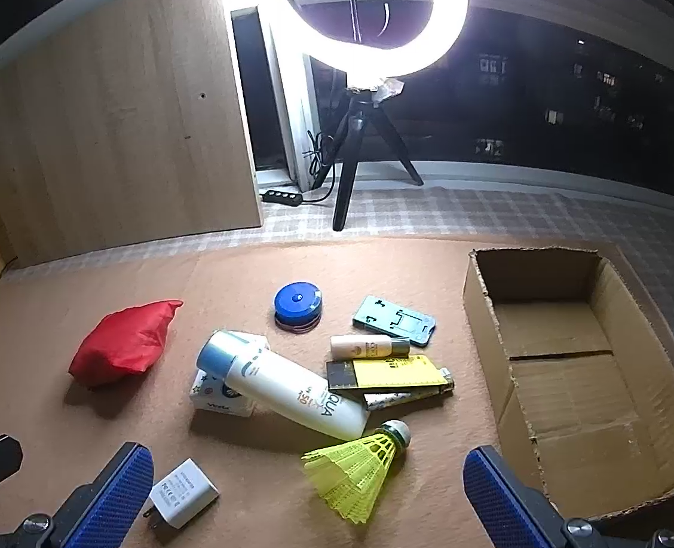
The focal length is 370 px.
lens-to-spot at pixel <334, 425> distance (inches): 10.3
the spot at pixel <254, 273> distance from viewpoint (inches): 17.5
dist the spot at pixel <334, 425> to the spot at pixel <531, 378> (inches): 7.3
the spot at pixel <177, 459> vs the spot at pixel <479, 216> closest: spot at pixel <177, 459>
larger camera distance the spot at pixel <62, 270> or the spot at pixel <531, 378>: spot at pixel <62, 270>
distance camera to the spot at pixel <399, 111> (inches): 22.7
